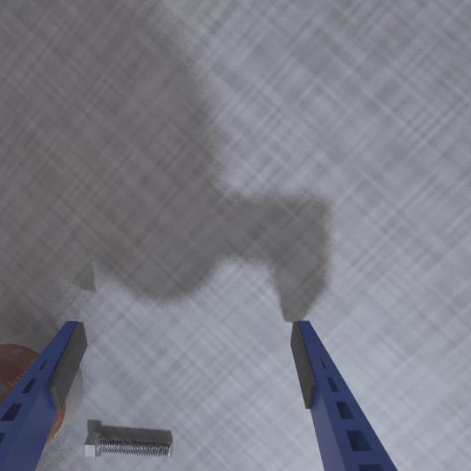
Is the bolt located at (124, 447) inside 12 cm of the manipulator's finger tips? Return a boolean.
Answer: True
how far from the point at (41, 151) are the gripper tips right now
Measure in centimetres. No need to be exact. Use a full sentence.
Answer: The straight-line distance between the gripper tips and the point at (41, 151) is 10 cm.
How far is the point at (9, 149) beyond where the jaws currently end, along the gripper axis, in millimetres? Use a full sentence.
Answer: To be level with the point at (9, 149), the gripper must still advance 58 mm.
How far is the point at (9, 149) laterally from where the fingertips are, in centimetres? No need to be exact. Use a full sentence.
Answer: The off-center distance of the point at (9, 149) from the gripper centerline is 8 cm left.
